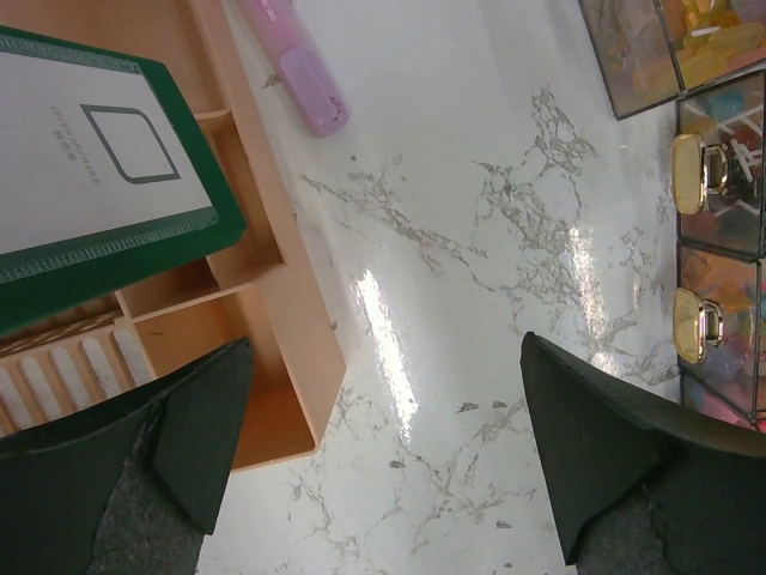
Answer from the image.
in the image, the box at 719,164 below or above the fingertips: Above.
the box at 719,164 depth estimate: 22.0 cm.
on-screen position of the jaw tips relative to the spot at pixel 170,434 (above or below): Above.
